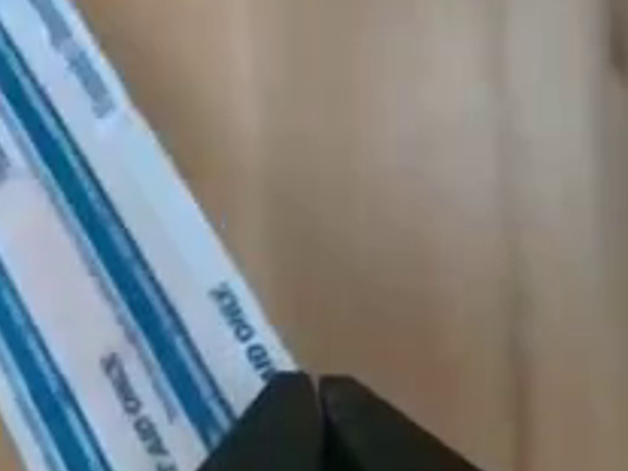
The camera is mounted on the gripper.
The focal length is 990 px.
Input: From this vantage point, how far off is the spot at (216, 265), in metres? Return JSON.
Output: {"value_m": 0.135}
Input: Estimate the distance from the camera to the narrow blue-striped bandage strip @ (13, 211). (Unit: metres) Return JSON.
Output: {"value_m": 0.132}
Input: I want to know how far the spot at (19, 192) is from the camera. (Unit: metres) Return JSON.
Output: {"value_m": 0.132}
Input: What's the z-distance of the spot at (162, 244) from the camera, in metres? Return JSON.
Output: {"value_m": 0.134}
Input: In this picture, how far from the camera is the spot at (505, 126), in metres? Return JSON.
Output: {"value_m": 0.139}
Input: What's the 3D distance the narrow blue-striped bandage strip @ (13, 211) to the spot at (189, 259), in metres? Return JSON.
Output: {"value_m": 0.025}
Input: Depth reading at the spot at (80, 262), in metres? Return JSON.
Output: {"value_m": 0.133}
